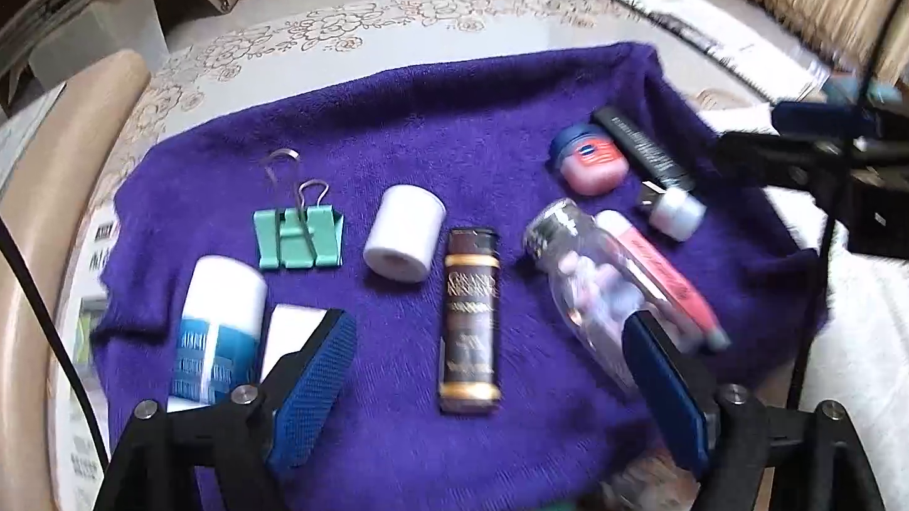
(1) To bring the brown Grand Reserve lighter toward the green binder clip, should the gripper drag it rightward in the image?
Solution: no
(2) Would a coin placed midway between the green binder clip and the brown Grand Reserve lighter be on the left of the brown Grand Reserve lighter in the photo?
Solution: yes
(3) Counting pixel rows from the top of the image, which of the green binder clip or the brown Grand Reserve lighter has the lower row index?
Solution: the green binder clip
